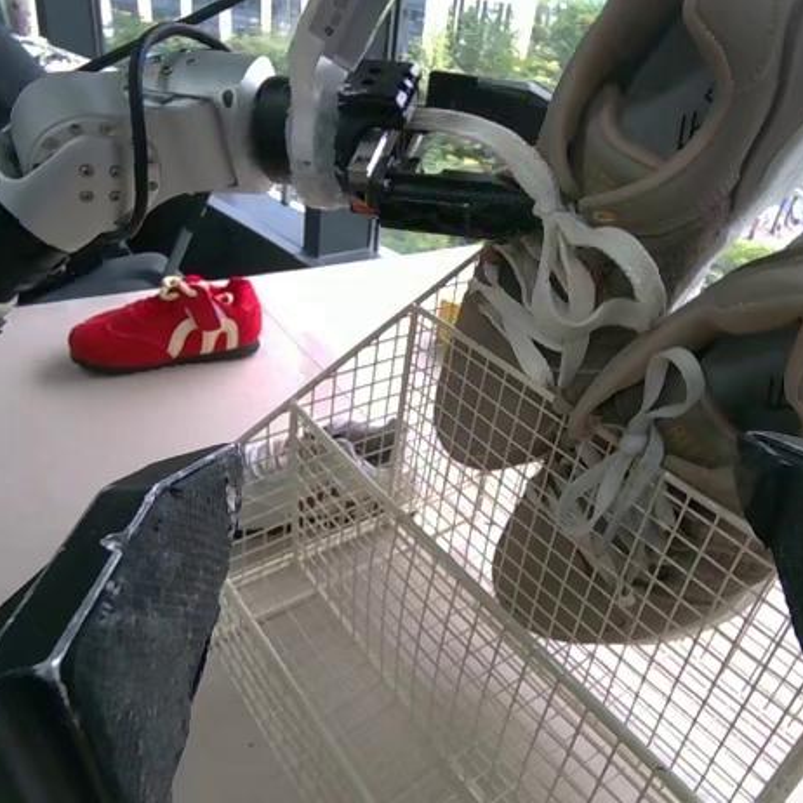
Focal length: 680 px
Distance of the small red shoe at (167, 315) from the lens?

58.5 cm, roughly.

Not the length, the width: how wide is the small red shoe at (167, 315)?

Maybe 6.6 cm.

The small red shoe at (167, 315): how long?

I'd put the small red shoe at (167, 315) at 16.2 cm.

